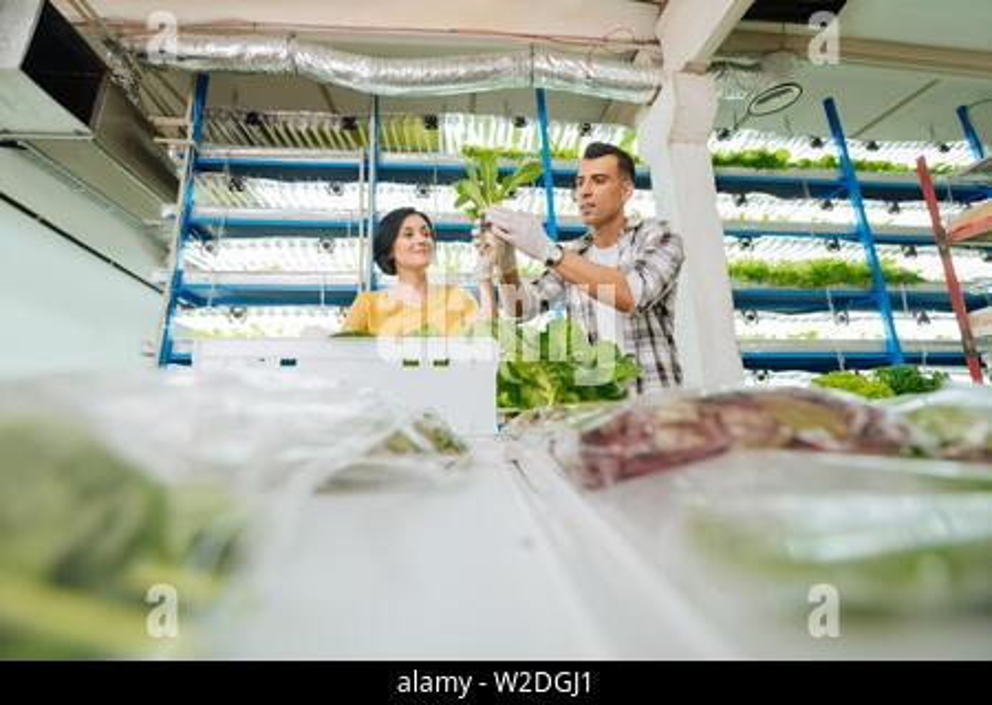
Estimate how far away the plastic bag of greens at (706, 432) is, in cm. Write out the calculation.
Edges: (549, 450), (889, 413)
Physical size: about 19.3 cm
Size in the image = sqrt((889 - 549)^2 + (450 - 413)^2) = 342 px
Focal length: about 430 px
Distance = focal length * physical size / size in the image = 430 * 19.3 / 342 = 24.3 cm
